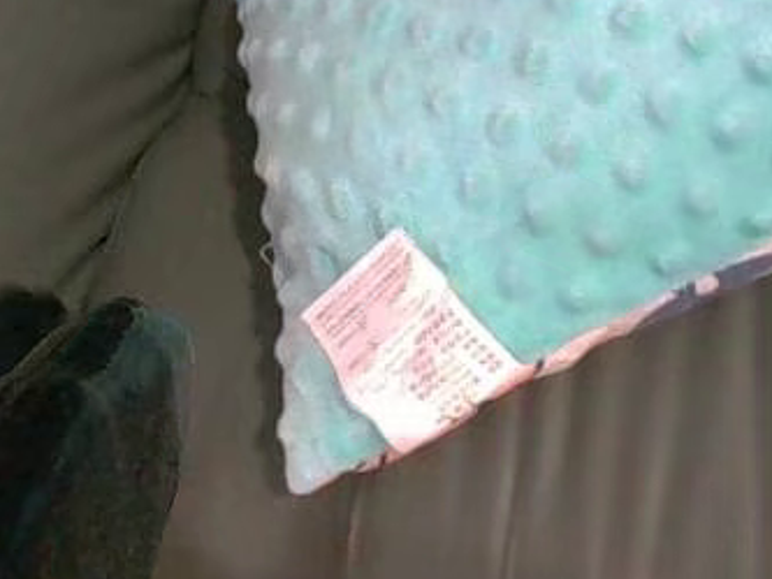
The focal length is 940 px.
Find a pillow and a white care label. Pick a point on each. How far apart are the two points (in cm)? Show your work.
Pillow: pixel (678, 10), depth ≈ 24.4 cm
White care label: pixel (413, 357), depth ≈ 27.8 cm
Offset in the image plane ≈ 11.5 cm
Depth offset = 27.8 - 24.4 = 3.4 cm
Total distance = √(offset in the image plane² + depth offset²) = √(11.5² + 3.4²) = 12.0 cm
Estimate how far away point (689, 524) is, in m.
0.30
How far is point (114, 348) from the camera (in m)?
0.09
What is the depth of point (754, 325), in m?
0.30
